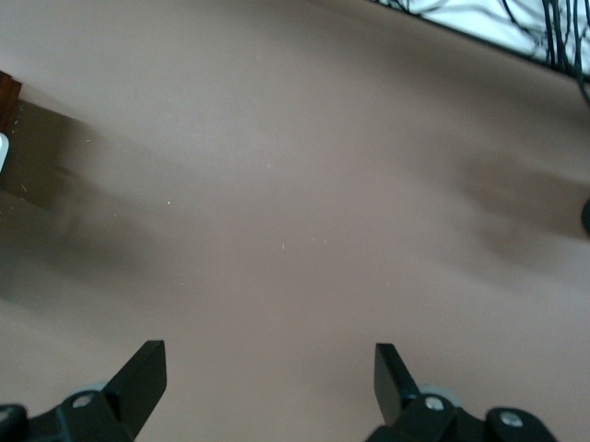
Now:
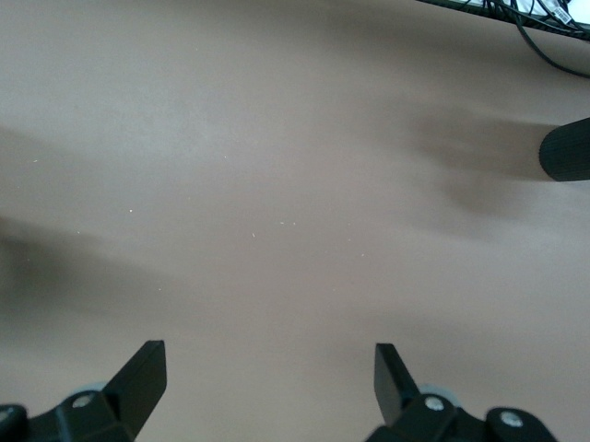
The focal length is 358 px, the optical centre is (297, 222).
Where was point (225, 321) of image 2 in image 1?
[240, 326]
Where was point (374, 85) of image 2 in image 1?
[426, 119]
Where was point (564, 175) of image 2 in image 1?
out of view
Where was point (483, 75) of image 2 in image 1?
[536, 126]
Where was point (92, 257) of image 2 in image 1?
[123, 241]
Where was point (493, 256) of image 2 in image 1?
[519, 308]
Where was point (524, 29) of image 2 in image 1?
[584, 86]
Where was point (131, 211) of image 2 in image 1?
[168, 203]
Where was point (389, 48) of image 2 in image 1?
[446, 86]
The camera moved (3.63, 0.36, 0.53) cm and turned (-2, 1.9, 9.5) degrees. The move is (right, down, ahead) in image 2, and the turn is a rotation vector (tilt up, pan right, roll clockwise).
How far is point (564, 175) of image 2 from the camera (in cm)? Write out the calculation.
In image 1: out of view, so can't triangulate
Depth ~ 57.3 cm
